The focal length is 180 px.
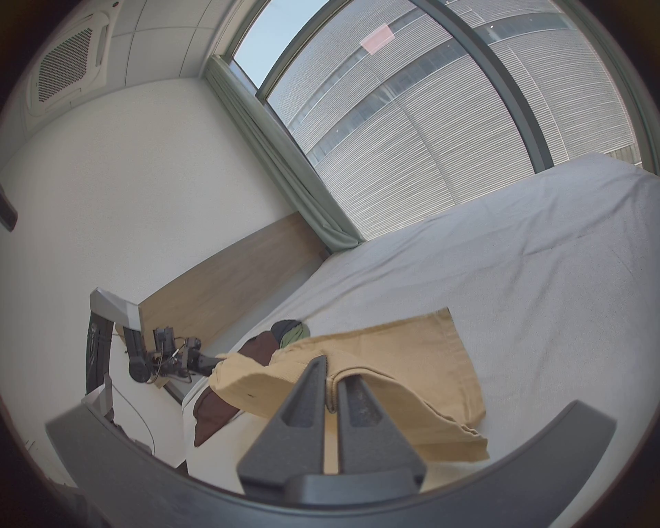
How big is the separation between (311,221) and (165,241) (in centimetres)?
99.4

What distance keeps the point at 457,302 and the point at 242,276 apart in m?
1.065

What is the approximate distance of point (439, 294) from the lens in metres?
0.376

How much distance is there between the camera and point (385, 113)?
34.28 inches

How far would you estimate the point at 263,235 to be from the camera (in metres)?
1.195

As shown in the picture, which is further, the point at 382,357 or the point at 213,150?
the point at 213,150

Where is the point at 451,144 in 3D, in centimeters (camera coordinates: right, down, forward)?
(70.1, -68.8, 77.5)

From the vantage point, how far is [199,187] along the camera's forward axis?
0.993 meters

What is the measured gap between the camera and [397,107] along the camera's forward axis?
815 mm

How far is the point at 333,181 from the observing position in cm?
127.8

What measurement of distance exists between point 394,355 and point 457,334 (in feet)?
0.402

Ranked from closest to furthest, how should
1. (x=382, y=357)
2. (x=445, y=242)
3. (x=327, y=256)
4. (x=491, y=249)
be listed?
(x=382, y=357)
(x=491, y=249)
(x=445, y=242)
(x=327, y=256)

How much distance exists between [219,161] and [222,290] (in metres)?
0.991

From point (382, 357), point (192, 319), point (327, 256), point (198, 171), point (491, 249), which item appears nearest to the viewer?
point (382, 357)

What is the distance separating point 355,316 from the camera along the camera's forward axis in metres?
0.516

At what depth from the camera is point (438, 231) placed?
69.2 centimetres

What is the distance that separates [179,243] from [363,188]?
1.237m

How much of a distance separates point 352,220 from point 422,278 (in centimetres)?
95.8

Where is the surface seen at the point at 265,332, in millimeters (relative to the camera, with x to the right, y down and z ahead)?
(-245, 262, 638)

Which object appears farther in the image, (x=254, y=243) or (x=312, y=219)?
(x=312, y=219)

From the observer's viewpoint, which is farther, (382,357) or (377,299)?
(377,299)

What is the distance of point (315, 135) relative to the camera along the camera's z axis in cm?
117.3

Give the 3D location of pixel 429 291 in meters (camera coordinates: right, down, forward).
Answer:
(0.253, 0.068, 0.409)
